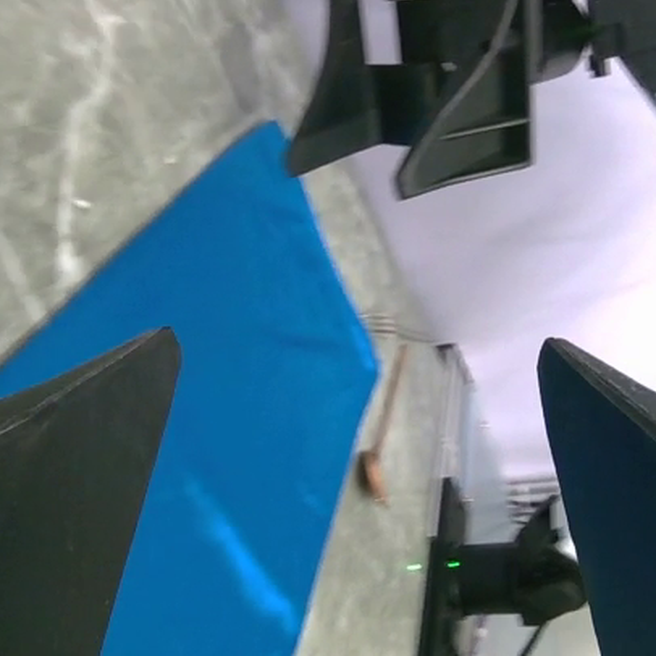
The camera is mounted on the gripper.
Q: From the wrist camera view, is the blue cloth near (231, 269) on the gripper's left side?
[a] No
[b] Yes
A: [b]
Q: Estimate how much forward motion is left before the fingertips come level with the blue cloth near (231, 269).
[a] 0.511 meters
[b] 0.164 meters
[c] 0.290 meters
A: [b]
